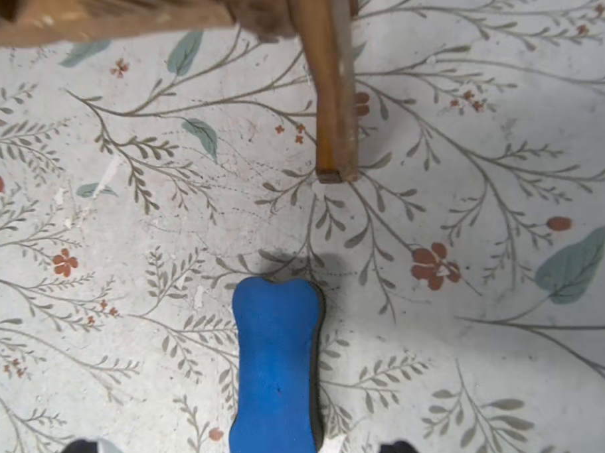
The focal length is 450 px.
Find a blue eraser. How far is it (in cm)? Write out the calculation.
Location: (277, 434)
Edges: (240, 375), (316, 377)
Span in pixels = sqrt((316 - 240)^2 + (377 - 375)^2) = 76 px
Actual span: about 3.1 cm
Distance from the camera = focal length * actual span / span in pixels = 450 * 3.1 / 76 = 18.4 cm
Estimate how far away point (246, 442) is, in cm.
17.8
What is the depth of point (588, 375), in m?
0.170
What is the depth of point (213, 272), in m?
0.214
